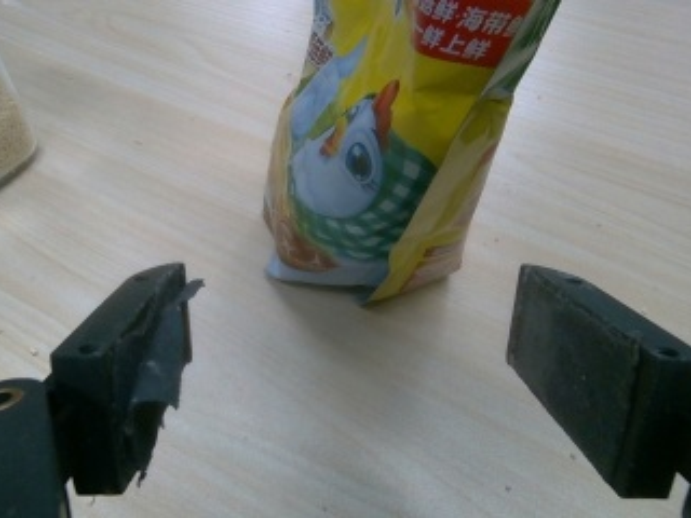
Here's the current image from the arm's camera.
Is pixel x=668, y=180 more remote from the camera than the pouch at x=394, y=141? Yes.
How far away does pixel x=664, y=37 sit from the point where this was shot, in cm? Pixel x=664, y=37 sits about 36.1 cm away.
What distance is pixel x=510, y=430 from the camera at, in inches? I'd say 6.2 in.
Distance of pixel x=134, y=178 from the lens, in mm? The depth is 220 mm.
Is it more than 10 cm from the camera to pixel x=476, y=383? Yes.
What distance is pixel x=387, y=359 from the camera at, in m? 0.169 m or so.
